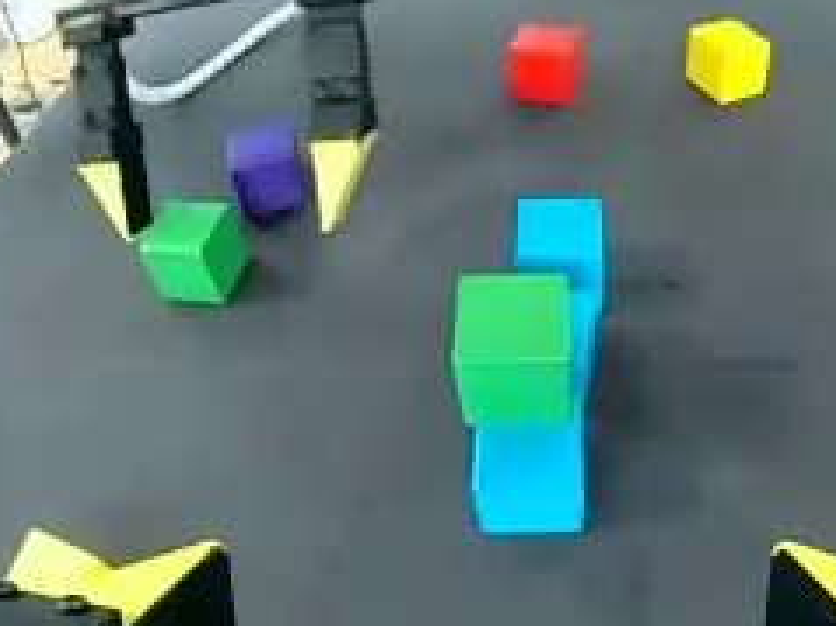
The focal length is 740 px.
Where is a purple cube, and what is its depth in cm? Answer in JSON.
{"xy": [267, 162], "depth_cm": 29.9}
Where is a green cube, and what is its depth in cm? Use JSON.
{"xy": [515, 319], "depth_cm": 19.0}
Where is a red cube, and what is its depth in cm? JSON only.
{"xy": [547, 50], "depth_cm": 34.4}
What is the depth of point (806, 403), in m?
0.236
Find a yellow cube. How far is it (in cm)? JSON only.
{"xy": [725, 68], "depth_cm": 34.4}
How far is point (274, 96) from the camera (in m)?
0.389
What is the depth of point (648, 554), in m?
0.204
